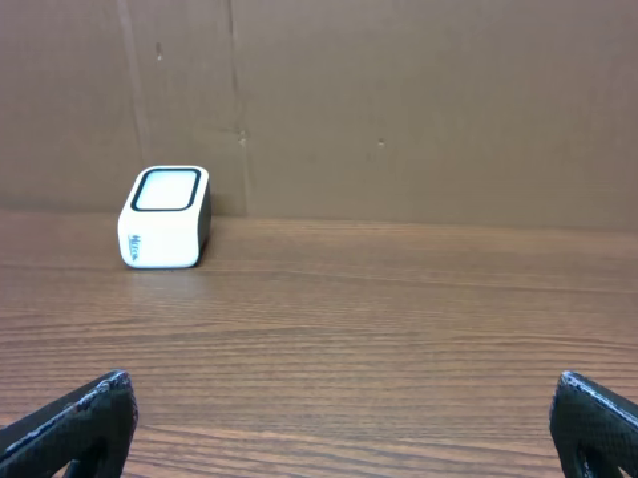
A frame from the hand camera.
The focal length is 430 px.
> From the camera's point of view, which is nearer: the spot at pixel 291,43 or the spot at pixel 418,290?
The spot at pixel 418,290.
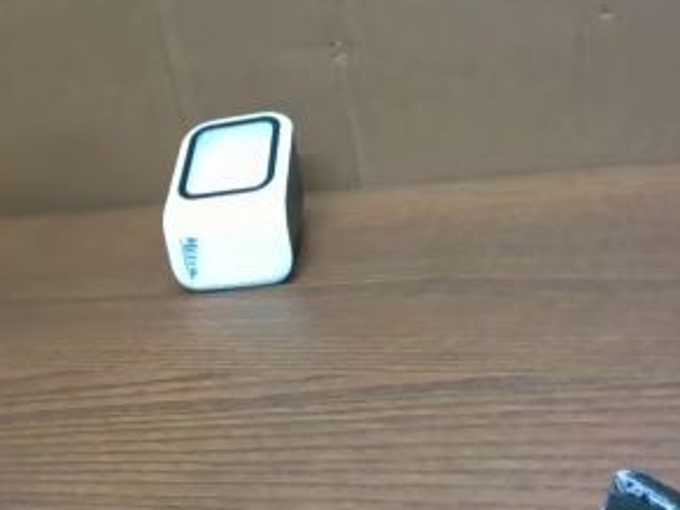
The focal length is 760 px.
> From the camera's point of view, which is nearer: the spot at pixel 443,75 or the spot at pixel 245,457?
The spot at pixel 245,457.
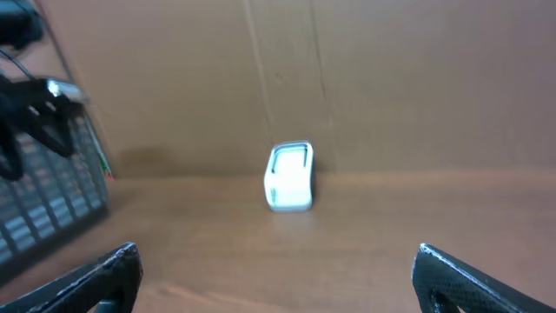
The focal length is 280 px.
> From the camera's point of view, which is nearer: the spot at pixel 495,269 or the spot at pixel 64,205?
The spot at pixel 495,269.
